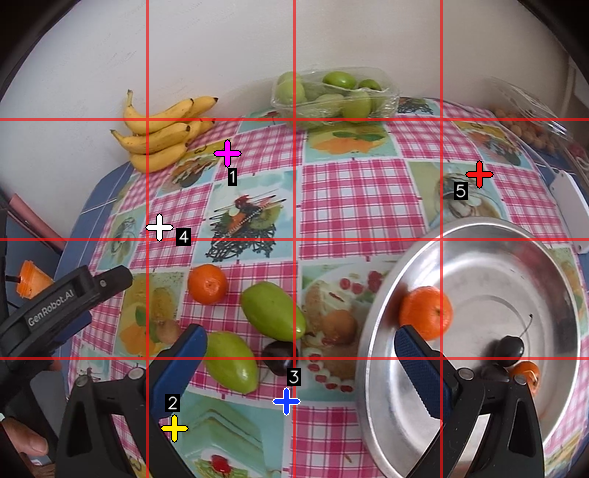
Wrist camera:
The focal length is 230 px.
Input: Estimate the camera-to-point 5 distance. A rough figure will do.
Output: 20 cm
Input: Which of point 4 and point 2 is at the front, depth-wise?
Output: Point 2
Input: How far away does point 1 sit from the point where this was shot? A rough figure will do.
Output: 31 cm
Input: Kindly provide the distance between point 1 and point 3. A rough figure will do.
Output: 34 cm
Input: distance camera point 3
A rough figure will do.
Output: 15 cm
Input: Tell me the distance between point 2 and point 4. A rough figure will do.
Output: 26 cm
